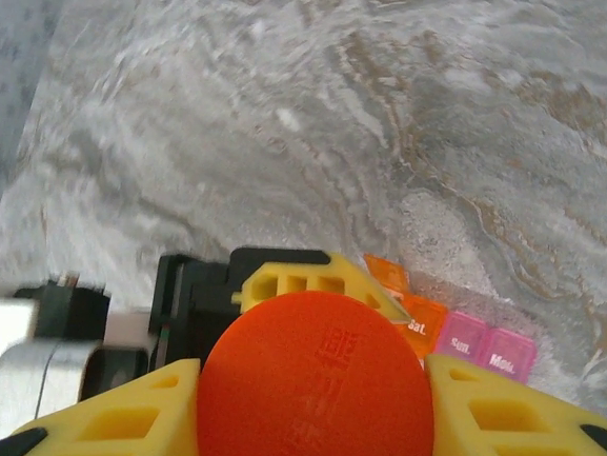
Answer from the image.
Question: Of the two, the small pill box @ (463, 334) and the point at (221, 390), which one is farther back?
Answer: The small pill box @ (463, 334)

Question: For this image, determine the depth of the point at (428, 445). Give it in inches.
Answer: Roughly 2.3 inches

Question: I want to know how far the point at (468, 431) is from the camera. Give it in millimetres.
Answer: Roughly 61 millimetres

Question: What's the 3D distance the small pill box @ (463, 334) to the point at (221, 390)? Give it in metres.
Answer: Roughly 0.232 metres

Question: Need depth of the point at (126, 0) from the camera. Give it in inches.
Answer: Roughly 20.6 inches

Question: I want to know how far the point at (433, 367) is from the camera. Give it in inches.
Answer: Roughly 3.2 inches

